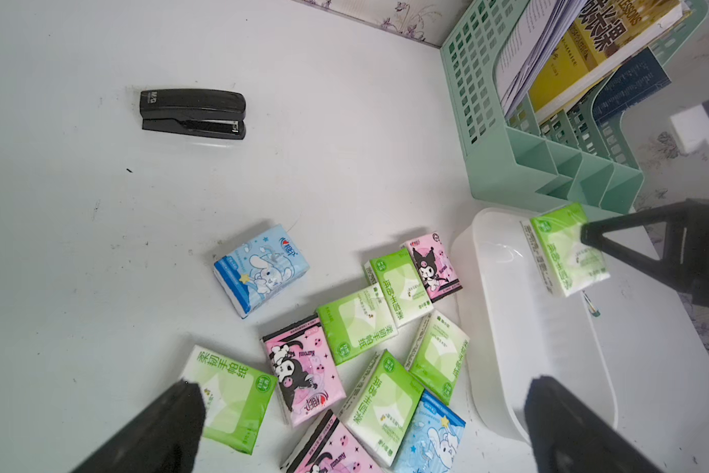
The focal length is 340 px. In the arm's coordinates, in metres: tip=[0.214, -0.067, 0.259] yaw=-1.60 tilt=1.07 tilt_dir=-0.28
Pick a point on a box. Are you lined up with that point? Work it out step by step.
Box: pixel (238, 388)
Going straight down, the gripper lands at: (247, 413)
Error right in the picture ≈ -0.009 m
Error up in the picture ≈ 0.017 m
Picture right, in the arm's axes = (cos(yaw), sin(yaw)) = (cos(-1.60), sin(-1.60)) = (-0.029, -1.000)
Picture up, in the arm's axes = (-sin(yaw), cos(yaw)) = (1.000, -0.029)
Move = error right × picture right + error up × picture up = -0.009 × (-0.029, -1.000) + 0.017 × (1.000, -0.029) = (0.017, 0.009) m
New position = tip + move = (0.214, -0.067) + (0.017, 0.009) = (0.231, -0.058) m
Length of the move = √(0.017² + 0.009²) = 0.019 m
Lined up (within 0.02 m)? 0.019 < 0.02, so yes
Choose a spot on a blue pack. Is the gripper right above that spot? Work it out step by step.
Blue pack: pixel (262, 266)
Going straight down, the gripper lands at: (247, 413)
Error right in the picture ≈ -0.005 m (measured parallel to the ground, though from here the point appears right of the landing spot)
Error up in the picture ≈ 0.114 m
Picture right, in the arm's axes = (cos(yaw), sin(yaw)) = (cos(-1.60), sin(-1.60)) = (-0.029, -1.000)
Picture up, in the arm's axes = (-sin(yaw), cos(yaw)) = (1.000, -0.029)
Move = error right × picture right + error up × picture up = -0.005 × (-0.029, -1.000) + 0.114 × (1.000, -0.029) = (0.114, 0.002) m
New position = tip + move = (0.214, -0.067) + (0.114, 0.002) = (0.328, -0.065) m
Length of the move = √(0.114² + 0.002²) = 0.114 m
Lined up (within 0.02 m)? 0.114 ≥ 0.02, so no
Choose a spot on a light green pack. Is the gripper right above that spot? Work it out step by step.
Light green pack: pixel (436, 356)
Going straight down, the gripper lands at: (247, 413)
Error right in the picture ≈ 0.181 m
Error up in the picture ≈ 0.049 m
Picture right, in the arm's axes = (cos(yaw), sin(yaw)) = (cos(-1.60), sin(-1.60)) = (-0.029, -1.000)
Picture up, in the arm's axes = (-sin(yaw), cos(yaw)) = (1.000, -0.029)
Move = error right × picture right + error up × picture up = 0.181 × (-0.029, -1.000) + 0.049 × (1.000, -0.029) = (0.044, -0.182) m
New position = tip + move = (0.214, -0.067) + (0.044, -0.182) = (0.258, -0.249) m
Length of the move = √(0.044² + (-0.182)²) = 0.187 m
Lined up (within 0.02 m)? 0.187 ≥ 0.02, so no
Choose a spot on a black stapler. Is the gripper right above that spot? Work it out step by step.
Black stapler: pixel (204, 113)
Going straight down, the gripper lands at: (247, 413)
Error right in the picture ≈ -0.090 m
Error up in the picture ≈ 0.256 m
Picture right, in the arm's axes = (cos(yaw), sin(yaw)) = (cos(-1.60), sin(-1.60)) = (-0.029, -1.000)
Picture up, in the arm's axes = (-sin(yaw), cos(yaw)) = (1.000, -0.029)
Move = error right × picture right + error up × picture up = -0.090 × (-0.029, -1.000) + 0.256 × (1.000, -0.029) = (0.259, 0.083) m
New position = tip + move = (0.214, -0.067) + (0.259, 0.083) = (0.473, 0.016) m
Length of the move = √(0.259² + 0.083²) = 0.272 m
Lined up (within 0.02 m)? 0.272 ≥ 0.02, so no
